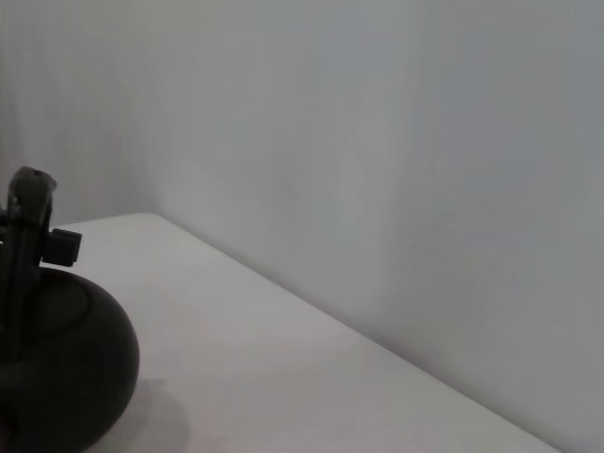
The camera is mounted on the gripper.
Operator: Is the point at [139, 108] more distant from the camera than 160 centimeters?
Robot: No.
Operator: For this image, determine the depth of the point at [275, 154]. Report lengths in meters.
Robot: 0.599 meters.
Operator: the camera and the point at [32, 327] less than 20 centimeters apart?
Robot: No.
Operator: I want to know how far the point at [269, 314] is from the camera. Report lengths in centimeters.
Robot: 59.6 centimeters.
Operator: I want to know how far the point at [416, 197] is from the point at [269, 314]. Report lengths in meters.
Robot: 0.187 meters.
